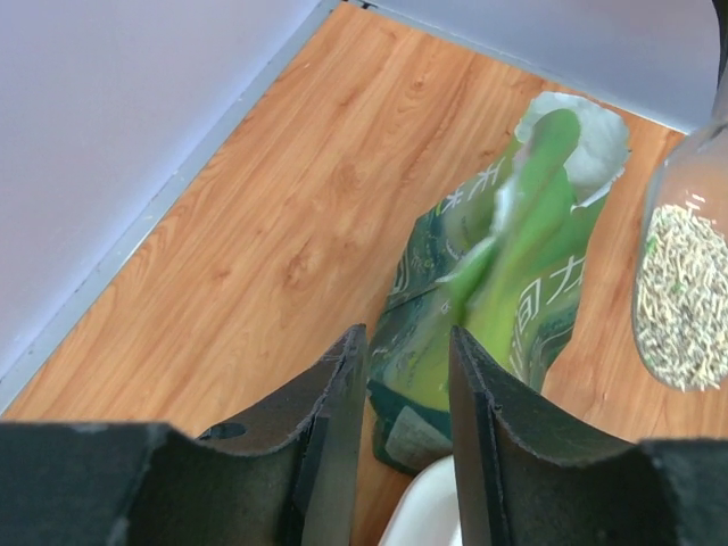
**Question:** How far is the surface at (379, 419) from where the picture was taken (centimeters)? Round it.
**Answer:** Looks like 36 centimetres.

**Question:** What's the camera's distance to the surface at (669, 320) (centimeters)? Round it.
**Answer:** Roughly 19 centimetres from the viewpoint.

**Question:** Which is farther out, the surface at (322, 125) or the surface at (406, 255)?
**Answer:** The surface at (322, 125) sits farther back.

**Question:** What's the range from the camera to the surface at (700, 113) (centimeters)? Round it.
**Answer:** Somewhere near 59 centimetres.

**Question:** Now determine: the surface at (99, 494) or the surface at (243, 314), which is farther from the camera?
**Answer:** Looks like the surface at (243, 314).

